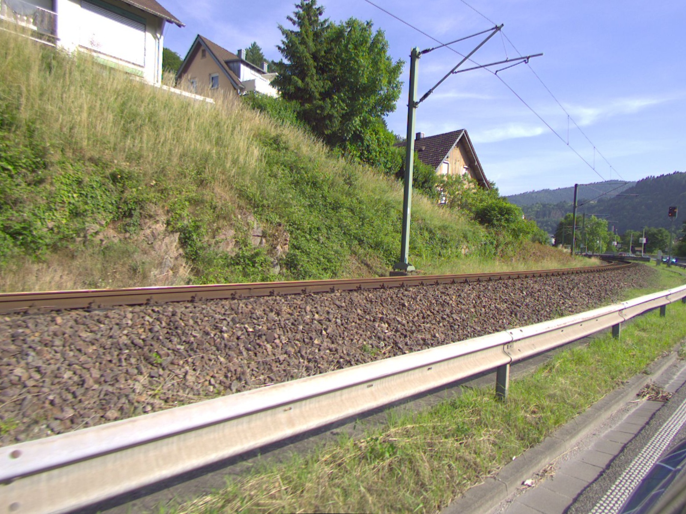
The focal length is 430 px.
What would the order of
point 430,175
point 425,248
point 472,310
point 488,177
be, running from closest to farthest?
point 472,310, point 425,248, point 430,175, point 488,177

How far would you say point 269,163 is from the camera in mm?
15658

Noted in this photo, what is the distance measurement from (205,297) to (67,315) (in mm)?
1831

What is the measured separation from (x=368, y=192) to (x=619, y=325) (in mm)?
14358

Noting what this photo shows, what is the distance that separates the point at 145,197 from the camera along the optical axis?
943 cm

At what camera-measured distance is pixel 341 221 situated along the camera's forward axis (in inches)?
635

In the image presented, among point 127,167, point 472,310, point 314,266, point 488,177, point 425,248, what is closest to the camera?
point 472,310

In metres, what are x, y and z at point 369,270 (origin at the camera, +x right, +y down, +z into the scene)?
(0.95, 0.47, 15.32)

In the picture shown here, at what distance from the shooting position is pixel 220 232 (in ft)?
36.6

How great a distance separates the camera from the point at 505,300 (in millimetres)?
8433

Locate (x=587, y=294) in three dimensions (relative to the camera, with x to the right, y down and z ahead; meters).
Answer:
(6.50, 0.94, 11.57)

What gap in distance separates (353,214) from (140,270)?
10385 mm

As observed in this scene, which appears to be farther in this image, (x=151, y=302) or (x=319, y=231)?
(x=319, y=231)

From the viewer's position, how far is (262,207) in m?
12.1

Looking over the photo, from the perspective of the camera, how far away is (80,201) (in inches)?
333

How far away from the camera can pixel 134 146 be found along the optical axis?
10.2 m

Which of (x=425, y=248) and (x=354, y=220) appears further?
(x=425, y=248)

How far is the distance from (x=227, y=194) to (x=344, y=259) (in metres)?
4.61

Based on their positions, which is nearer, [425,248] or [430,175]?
[425,248]

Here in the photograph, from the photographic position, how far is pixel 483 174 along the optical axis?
41.9m

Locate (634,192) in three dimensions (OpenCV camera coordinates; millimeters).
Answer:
(26629, -5674, 39806)

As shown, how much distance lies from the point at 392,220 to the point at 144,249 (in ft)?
46.7

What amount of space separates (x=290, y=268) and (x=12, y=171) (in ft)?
21.9
